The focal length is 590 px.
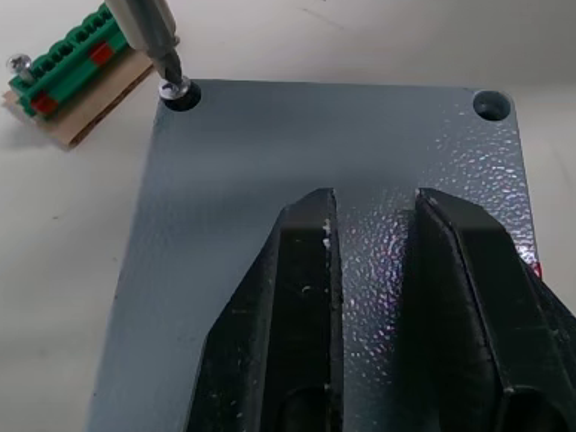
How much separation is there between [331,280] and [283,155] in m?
0.040

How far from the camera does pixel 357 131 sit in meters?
0.110

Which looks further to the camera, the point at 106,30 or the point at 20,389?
the point at 106,30

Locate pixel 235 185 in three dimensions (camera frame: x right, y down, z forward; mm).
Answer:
(-9, -6, 106)

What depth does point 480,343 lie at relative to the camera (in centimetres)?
6.6

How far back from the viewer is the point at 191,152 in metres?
0.109

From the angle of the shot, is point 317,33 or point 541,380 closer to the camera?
point 541,380

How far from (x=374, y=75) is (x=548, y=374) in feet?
0.450

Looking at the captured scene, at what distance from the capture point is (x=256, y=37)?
192mm

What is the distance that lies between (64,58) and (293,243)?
0.124m

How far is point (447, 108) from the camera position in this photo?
0.112m

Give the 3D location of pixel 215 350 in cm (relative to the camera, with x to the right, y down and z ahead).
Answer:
(-0.8, 1.5, 6.9)

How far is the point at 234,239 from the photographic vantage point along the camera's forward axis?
0.334 feet

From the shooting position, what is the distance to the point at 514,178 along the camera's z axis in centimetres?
10.5

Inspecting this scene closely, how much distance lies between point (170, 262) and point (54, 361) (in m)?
0.067

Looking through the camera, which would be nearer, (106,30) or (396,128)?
(396,128)

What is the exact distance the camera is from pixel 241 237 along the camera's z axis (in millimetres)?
102

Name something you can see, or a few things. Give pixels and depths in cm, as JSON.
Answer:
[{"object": "green-and-tan block", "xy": [67, 75], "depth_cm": 17.5}, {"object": "grey lid", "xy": [335, 148], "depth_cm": 10.9}]
